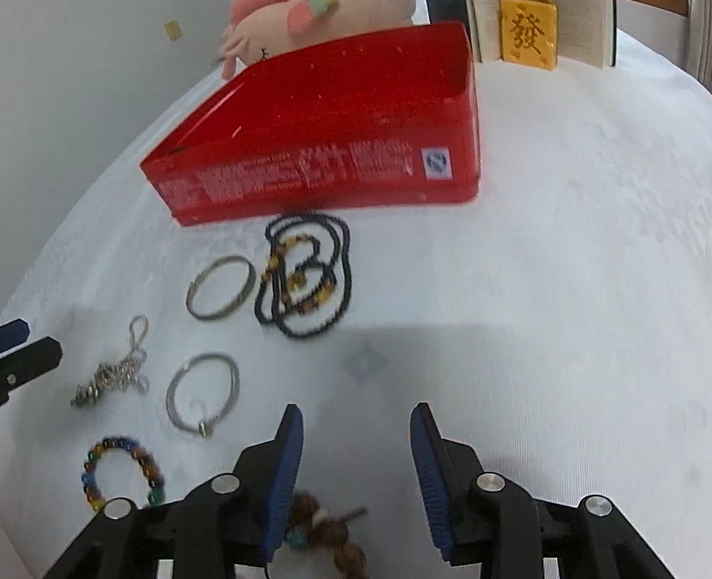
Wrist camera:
**Question:** 21 inches — is pixel [502, 56] closer than that to the camera? (Y/N)
**Answer:** Y.

**Question:** 20 inches — is pixel [130, 450] closer than that to the camera? (Y/N)
**Answer:** Y.

**Question:** 7 inches — is pixel [291, 432] closer than that to the camera? (Y/N)
**Answer:** Y.

**Question:** 7.2 inches — is pixel [446, 410] closer than that to the camera? (Y/N)
**Answer:** Y.

**Question:** 27 inches — is pixel [188, 216] closer than that to the camera? (Y/N)
**Answer:** Y.

